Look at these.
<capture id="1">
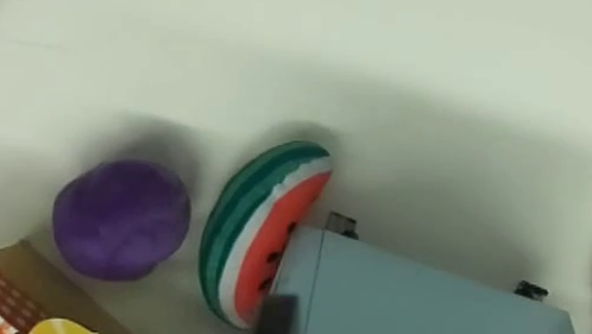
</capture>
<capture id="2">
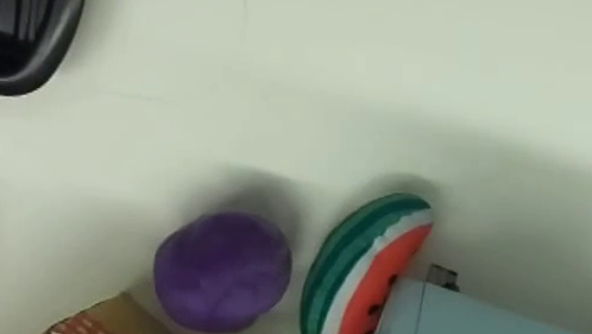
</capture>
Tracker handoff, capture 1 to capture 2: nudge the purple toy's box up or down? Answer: down
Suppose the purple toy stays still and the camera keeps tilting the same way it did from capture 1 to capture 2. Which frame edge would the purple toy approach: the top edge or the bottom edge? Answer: the bottom edge
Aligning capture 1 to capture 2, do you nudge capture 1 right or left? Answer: right
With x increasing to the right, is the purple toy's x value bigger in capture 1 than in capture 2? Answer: no
